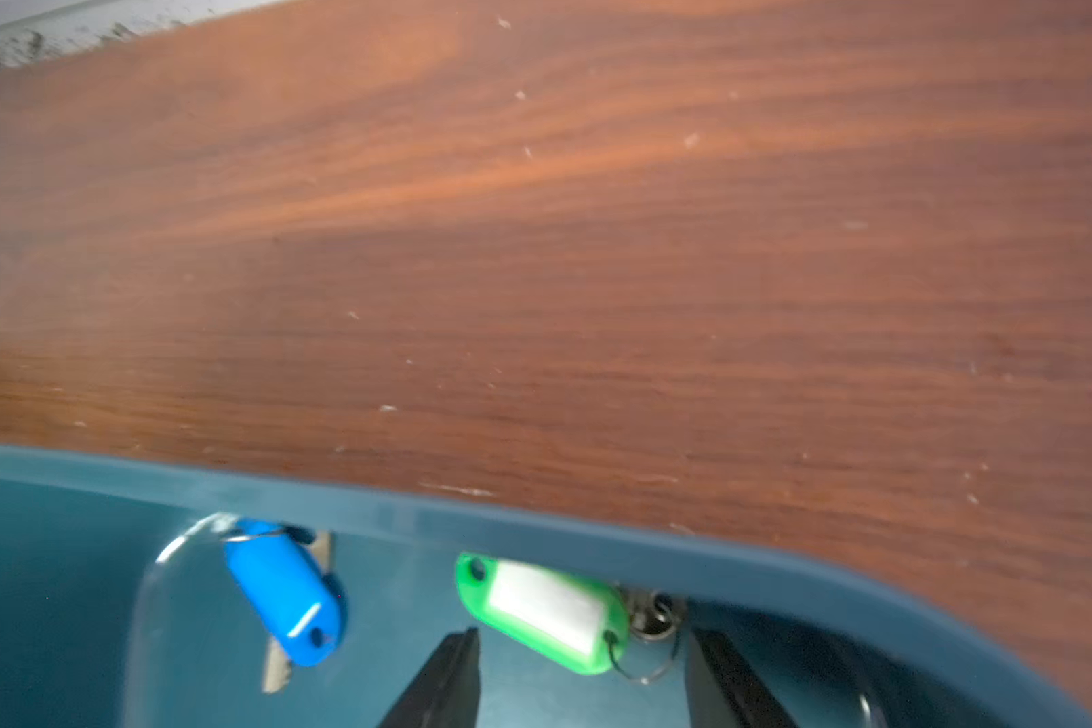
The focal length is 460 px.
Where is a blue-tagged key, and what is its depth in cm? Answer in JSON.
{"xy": [274, 569], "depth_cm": 13.9}
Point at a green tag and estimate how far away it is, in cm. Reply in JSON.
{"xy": [558, 611], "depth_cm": 10.9}
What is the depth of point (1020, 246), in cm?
10.5
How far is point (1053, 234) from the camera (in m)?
0.10
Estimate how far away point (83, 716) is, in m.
0.13
